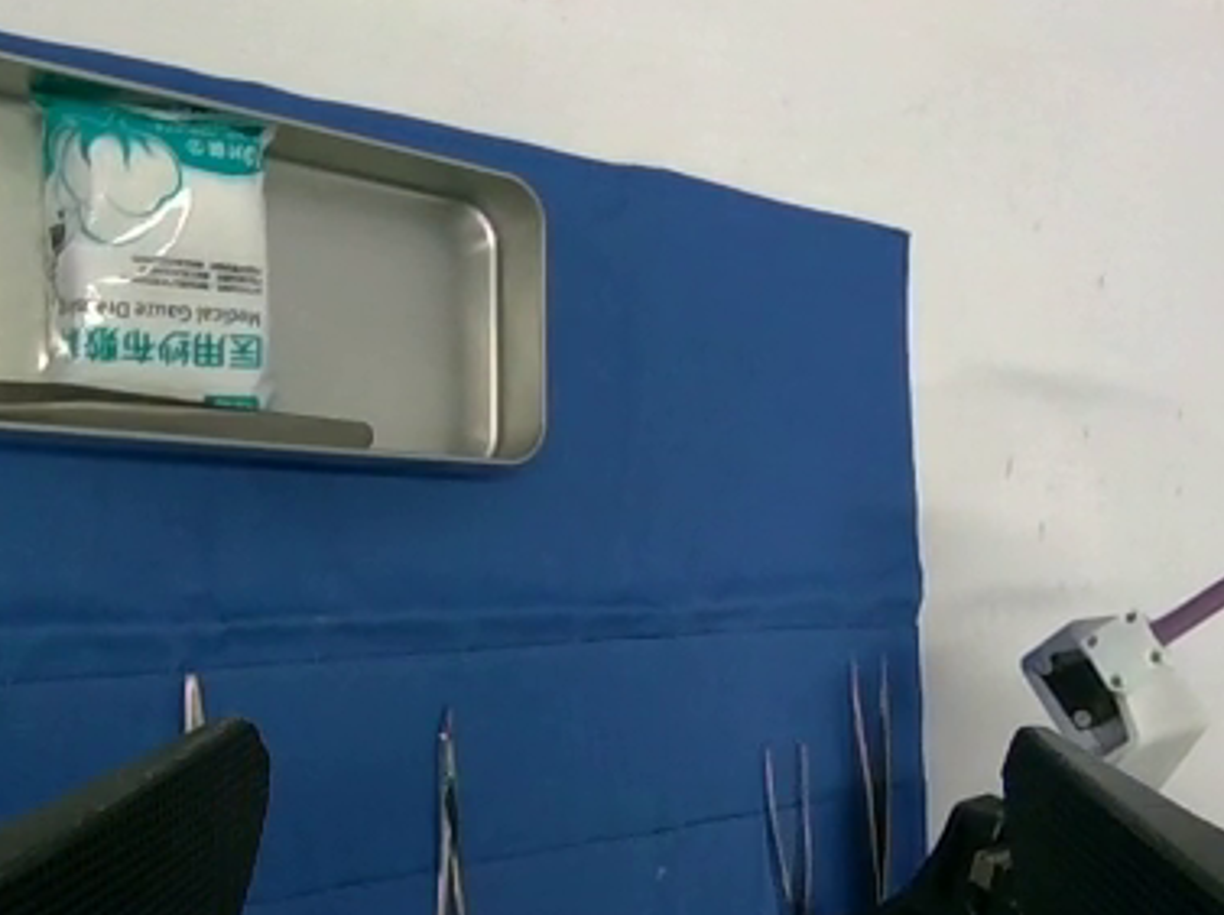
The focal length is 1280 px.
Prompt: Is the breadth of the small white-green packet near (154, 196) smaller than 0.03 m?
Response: No

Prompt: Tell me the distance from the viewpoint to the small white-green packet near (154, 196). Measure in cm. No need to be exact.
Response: 31 cm

